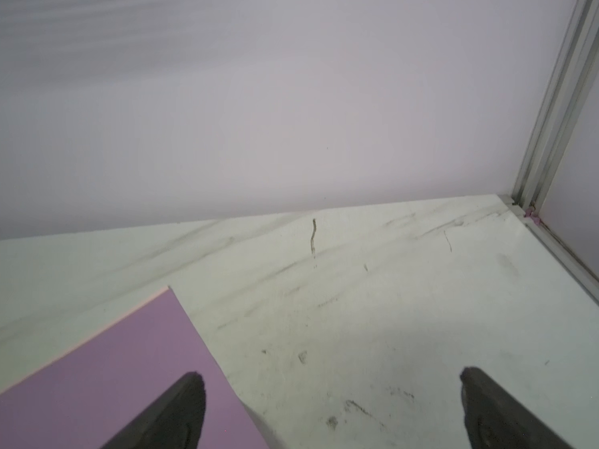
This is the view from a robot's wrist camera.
To be level with the flat lilac paper at x=94, y=392, the gripper must still advance 9.0 centimetres.
The lateral offset of the flat lilac paper at x=94, y=392 from the gripper fingertips is 20.1 centimetres left.
In the wrist camera image, pointing straight at the flat lilac paper at x=94, y=392 requires the gripper to move down.
